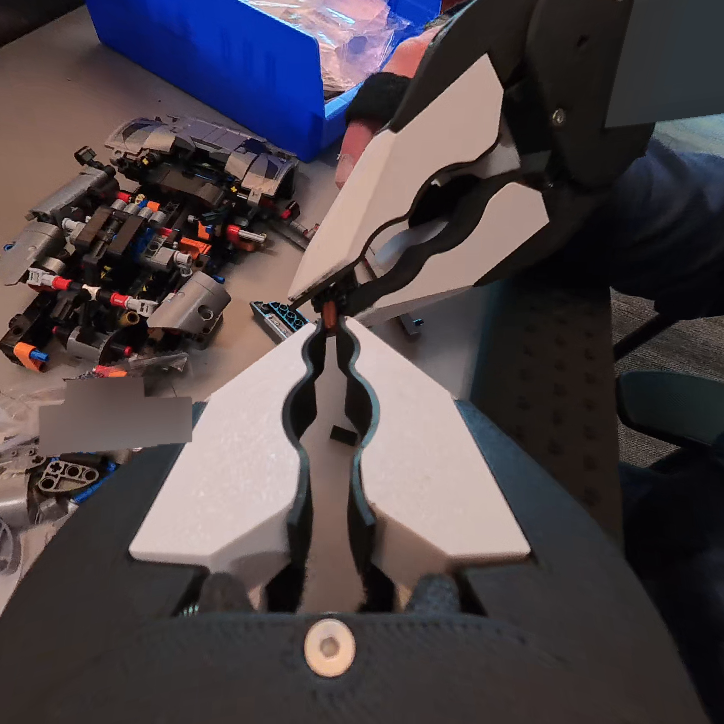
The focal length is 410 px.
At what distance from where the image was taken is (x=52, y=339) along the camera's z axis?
0.771 feet

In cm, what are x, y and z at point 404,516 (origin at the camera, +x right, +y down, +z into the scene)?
(0.7, 2.6, 6.9)

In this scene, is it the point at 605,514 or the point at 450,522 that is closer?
the point at 450,522

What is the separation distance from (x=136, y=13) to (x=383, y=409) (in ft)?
1.501

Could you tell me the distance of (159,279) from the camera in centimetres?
23.9

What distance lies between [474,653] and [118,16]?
0.529 meters

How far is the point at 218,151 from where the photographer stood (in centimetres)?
28.5

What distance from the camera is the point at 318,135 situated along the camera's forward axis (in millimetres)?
346

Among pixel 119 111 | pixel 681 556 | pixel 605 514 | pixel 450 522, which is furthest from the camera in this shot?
pixel 119 111

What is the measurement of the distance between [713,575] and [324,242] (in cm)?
28.7

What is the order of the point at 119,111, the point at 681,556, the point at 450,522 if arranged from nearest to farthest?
the point at 450,522
the point at 681,556
the point at 119,111

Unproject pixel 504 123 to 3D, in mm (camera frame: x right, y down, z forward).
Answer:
(54, -93, 164)

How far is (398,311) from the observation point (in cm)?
16.1

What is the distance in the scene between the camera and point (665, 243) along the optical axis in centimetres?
30.5

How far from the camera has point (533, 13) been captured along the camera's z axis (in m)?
0.138

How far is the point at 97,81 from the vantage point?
37.0cm

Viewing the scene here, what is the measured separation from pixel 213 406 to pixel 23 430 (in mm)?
190

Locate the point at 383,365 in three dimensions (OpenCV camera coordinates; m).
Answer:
(0.005, 0.001, 0.108)

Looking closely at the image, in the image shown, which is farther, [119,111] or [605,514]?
[119,111]

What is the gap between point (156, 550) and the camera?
0.201ft

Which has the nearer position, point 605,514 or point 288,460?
point 288,460

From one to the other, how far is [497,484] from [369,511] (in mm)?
24

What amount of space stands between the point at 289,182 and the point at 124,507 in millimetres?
316
